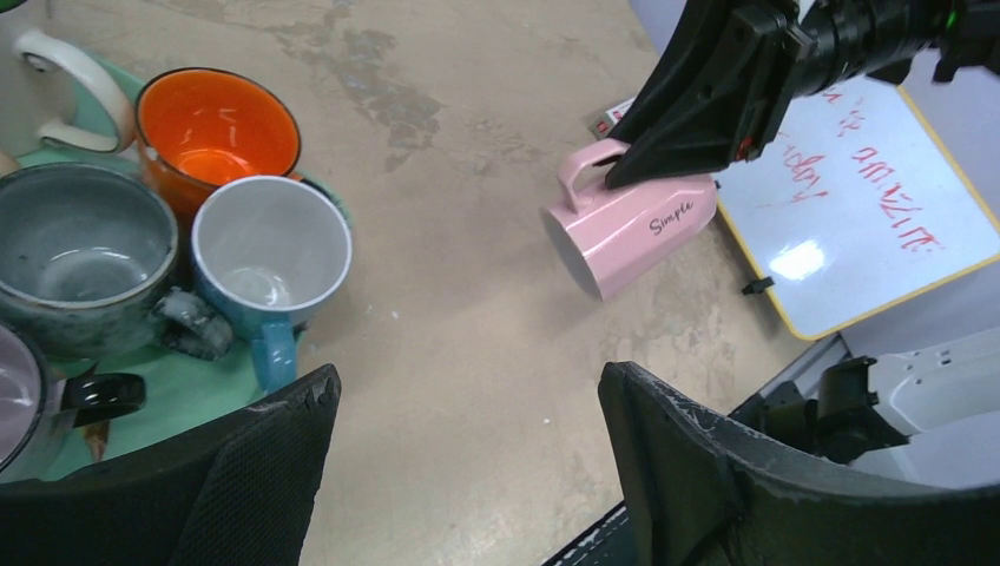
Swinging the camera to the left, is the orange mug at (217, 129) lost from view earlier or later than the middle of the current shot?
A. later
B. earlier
A. later
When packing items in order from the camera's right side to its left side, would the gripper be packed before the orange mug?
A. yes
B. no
A. yes
